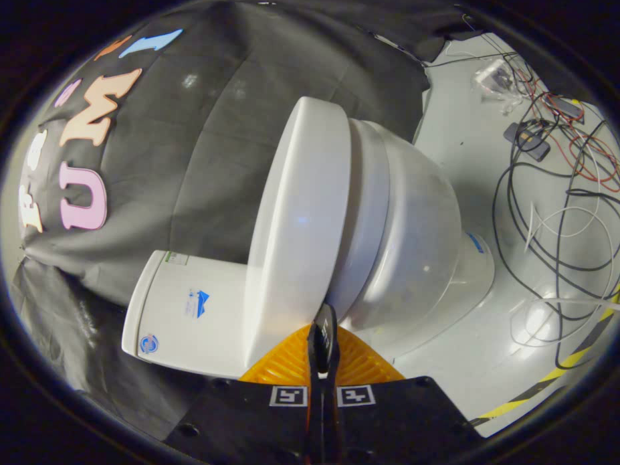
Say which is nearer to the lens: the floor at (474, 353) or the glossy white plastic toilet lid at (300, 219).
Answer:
Pretty sure it's the glossy white plastic toilet lid.
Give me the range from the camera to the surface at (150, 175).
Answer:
The surface at (150, 175) sits about 54.8 centimeters away.
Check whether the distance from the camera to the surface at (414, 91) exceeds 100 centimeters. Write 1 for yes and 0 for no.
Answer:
0
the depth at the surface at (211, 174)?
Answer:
Roughly 59.8 centimeters from the viewpoint.
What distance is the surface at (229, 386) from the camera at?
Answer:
Roughly 6.0 centimeters from the viewpoint.
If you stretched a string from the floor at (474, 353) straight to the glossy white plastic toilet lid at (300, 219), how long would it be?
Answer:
approx 44.9 centimeters
